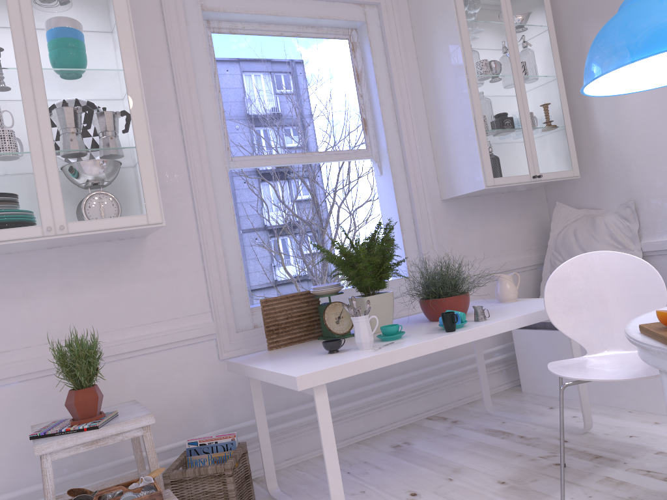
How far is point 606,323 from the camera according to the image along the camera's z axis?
7.51 ft

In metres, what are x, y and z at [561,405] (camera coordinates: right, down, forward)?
(0.78, 0.53, 1.97)

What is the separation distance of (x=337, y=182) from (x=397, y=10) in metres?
1.71

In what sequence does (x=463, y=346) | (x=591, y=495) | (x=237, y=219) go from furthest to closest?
(x=237, y=219) → (x=463, y=346) → (x=591, y=495)

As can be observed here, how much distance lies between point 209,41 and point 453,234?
1822mm

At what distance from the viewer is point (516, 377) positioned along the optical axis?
12.2 feet

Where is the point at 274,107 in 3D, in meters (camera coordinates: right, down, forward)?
(-0.33, -0.81, 3.27)

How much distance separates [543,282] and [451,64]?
1539mm

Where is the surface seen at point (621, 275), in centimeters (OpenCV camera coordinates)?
(113, 10, 227)

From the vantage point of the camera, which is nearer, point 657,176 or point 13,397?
point 13,397

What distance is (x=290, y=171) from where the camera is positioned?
6849 millimetres

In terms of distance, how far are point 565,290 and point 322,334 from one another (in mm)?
1114

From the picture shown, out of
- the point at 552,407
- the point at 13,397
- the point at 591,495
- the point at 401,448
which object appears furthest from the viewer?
the point at 552,407

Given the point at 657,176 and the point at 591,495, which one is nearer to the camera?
the point at 591,495

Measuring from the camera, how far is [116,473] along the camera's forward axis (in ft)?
8.42

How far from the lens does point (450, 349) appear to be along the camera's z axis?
353cm

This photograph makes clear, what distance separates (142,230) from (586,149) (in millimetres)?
2824

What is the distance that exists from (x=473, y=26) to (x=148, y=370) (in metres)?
2.57

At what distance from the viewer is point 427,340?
2.21m

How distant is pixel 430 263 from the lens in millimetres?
3511

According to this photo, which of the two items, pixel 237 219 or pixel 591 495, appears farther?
pixel 237 219

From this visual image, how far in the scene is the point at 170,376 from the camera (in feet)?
8.91

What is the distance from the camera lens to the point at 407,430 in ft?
10.3
